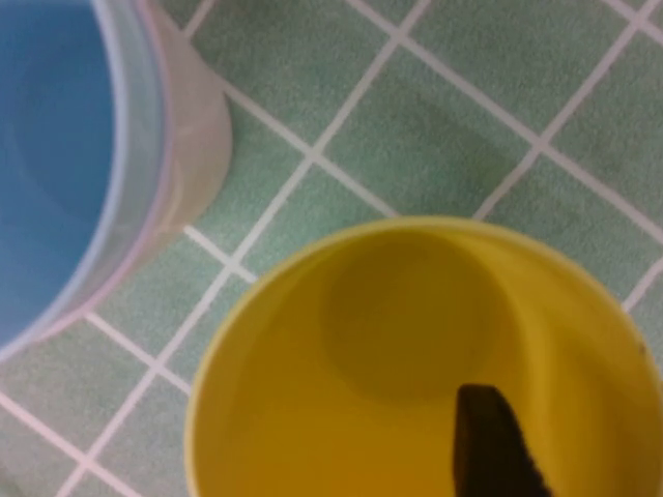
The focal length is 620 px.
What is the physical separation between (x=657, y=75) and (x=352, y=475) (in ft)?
0.456

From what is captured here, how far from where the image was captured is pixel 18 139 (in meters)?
0.189

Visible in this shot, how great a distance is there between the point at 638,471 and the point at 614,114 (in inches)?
4.11

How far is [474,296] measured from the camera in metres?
0.186

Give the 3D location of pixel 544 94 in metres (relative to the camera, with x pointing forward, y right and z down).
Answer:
(0.181, 0.063, -0.046)

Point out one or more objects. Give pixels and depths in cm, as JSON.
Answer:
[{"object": "yellow cup", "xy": [343, 413], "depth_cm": 17.6}]

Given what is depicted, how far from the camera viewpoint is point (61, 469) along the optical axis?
0.208m

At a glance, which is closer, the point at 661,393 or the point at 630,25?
the point at 661,393

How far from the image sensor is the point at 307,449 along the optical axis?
15.6 centimetres

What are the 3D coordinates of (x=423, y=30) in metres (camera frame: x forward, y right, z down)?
(0.180, 0.028, -0.065)

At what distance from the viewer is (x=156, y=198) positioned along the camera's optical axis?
0.111 m

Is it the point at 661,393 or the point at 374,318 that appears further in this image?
the point at 374,318

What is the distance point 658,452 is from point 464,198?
93 millimetres

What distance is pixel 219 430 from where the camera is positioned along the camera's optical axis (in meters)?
0.127

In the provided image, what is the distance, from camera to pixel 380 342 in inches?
7.50

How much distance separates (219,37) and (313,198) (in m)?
0.054

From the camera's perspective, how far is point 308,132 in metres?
0.187
